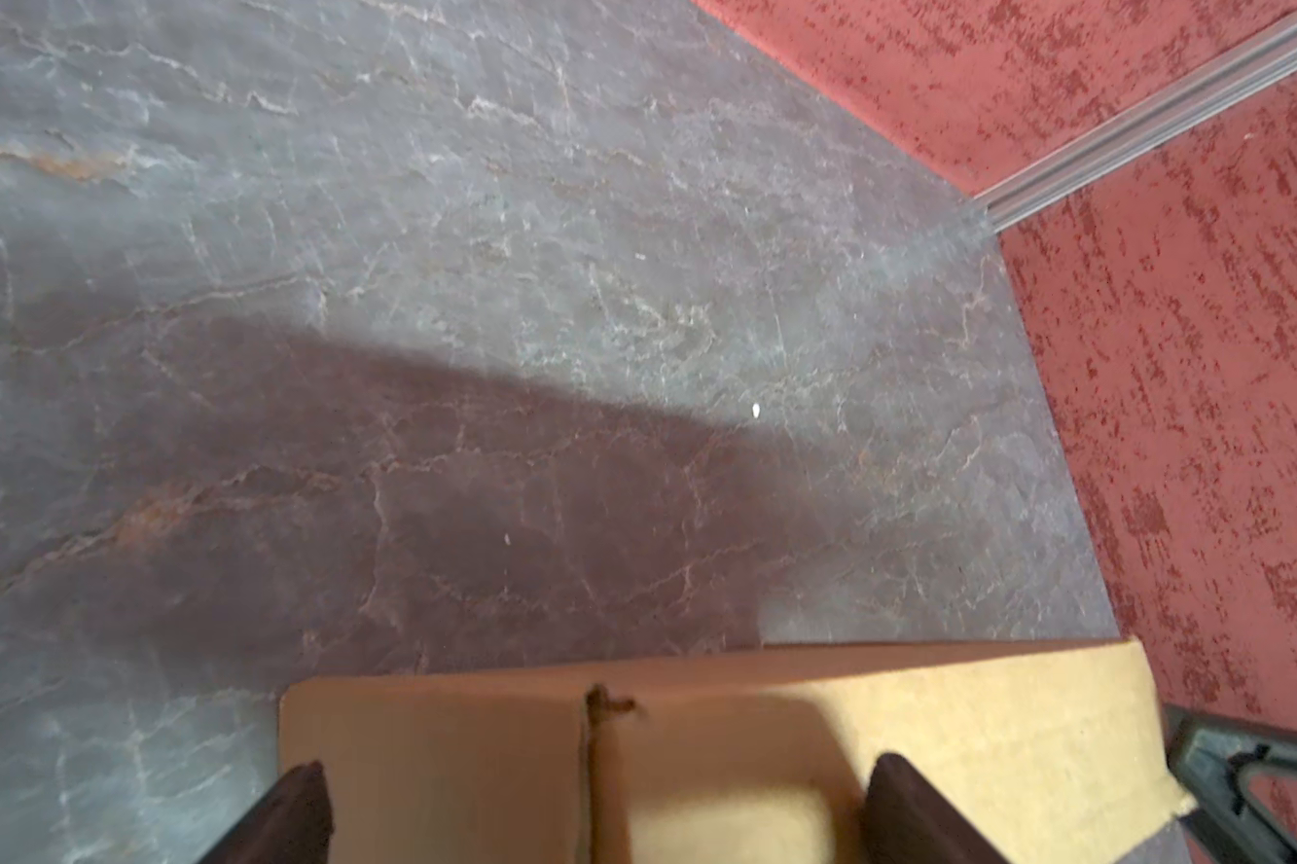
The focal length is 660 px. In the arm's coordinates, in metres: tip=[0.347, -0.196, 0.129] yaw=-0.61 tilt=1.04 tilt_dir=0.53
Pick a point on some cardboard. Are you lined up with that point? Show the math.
Cardboard: pixel (597, 829)
Where the gripper would land if lowered straight down: (588, 802)
Offset right in the image ≈ -0.012 m
Offset up in the image ≈ -0.001 m
Image right, in the arm's axes = (cos(yaw), sin(yaw)) = (cos(-0.61), sin(-0.61)) = (0.820, -0.573)
Image up, in the arm's axes = (-sin(yaw), cos(yaw)) = (0.573, 0.820)
Move = offset right × image right + offset up × image up = -0.012 × (0.820, -0.573) + (-0.001) × (0.573, 0.820) = (-0.010, 0.006) m
Target = tip + move = (0.347, -0.196) + (-0.010, 0.006) = (0.337, -0.190) m
Distance to move = √((-0.010)² + 0.006²) = 0.012 m
Lined up (within 0.02 m)? 0.012 < 0.02, so yes
